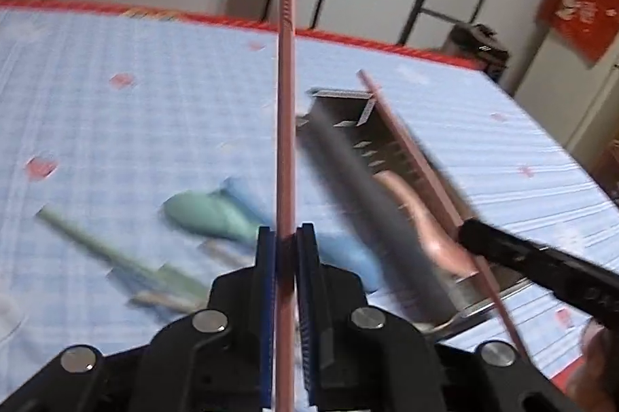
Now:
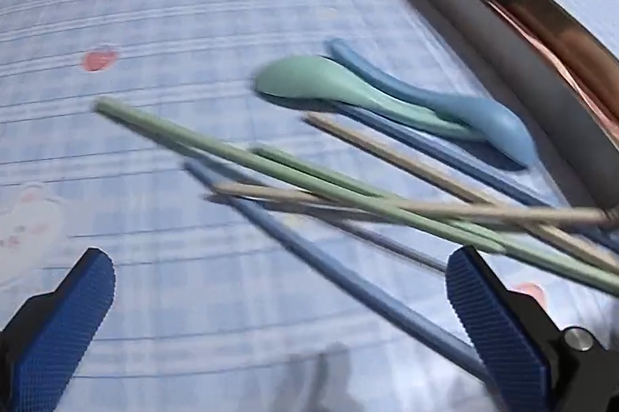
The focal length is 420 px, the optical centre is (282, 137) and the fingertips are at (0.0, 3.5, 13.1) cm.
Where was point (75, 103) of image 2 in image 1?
[21, 206]
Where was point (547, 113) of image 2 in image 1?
[397, 246]
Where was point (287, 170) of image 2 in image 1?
[187, 287]
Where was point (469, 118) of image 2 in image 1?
[329, 253]
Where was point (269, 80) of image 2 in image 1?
[176, 211]
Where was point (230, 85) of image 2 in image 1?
[146, 208]
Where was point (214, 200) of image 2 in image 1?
[134, 304]
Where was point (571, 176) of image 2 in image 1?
[411, 296]
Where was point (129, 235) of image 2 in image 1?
[71, 325]
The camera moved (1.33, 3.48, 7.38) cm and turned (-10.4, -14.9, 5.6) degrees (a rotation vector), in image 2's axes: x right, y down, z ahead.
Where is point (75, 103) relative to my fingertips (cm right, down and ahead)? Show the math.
Match in image 1: (21, 206)
Lens distortion: too large to triangulate
Depth by eye: about 23.5 cm
Right of the camera: about -12.7 cm
Down from the camera: about -2.1 cm
Offset = (right, down, depth) - fingertips = (-12.7, -2.1, 23.5) - (0.0, 3.5, 13.1) = (-12.7, -5.6, 10.4) cm
Between the fingers? no
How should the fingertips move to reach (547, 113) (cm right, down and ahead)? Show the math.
Match in image 1: (397, 246)
Lens distortion: too large to triangulate
Depth by eye: about 23.1 cm
Right of the camera: about 17.2 cm
Down from the camera: about -1.5 cm
Offset = (right, down, depth) - fingertips = (17.2, -1.5, 23.1) - (0.0, 3.5, 13.1) = (17.2, -5.0, 10.0) cm
Between the fingers? no
